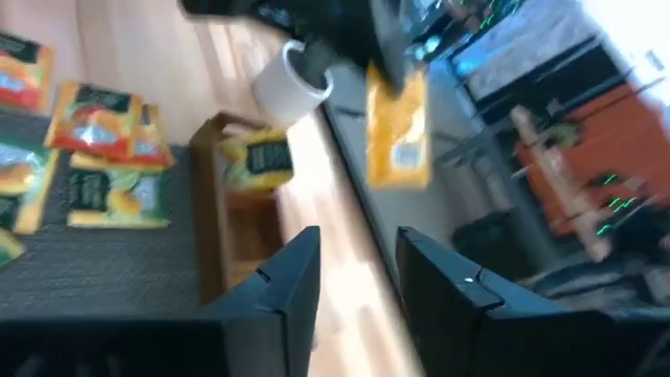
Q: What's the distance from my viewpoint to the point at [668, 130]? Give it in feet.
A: 9.0 ft.
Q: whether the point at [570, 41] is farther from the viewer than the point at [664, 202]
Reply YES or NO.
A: YES.
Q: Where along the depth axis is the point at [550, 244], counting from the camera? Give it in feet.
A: 9.0 ft.
